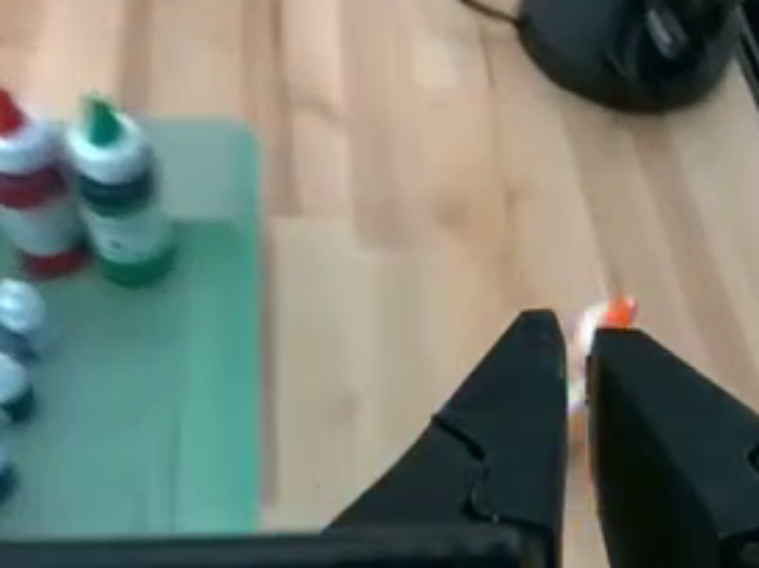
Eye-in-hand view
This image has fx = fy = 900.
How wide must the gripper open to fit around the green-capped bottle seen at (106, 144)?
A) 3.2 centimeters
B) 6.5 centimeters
A
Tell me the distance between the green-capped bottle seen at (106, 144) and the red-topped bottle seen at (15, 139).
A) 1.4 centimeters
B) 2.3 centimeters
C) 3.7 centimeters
C
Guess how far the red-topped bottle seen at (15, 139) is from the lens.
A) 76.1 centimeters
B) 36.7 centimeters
B
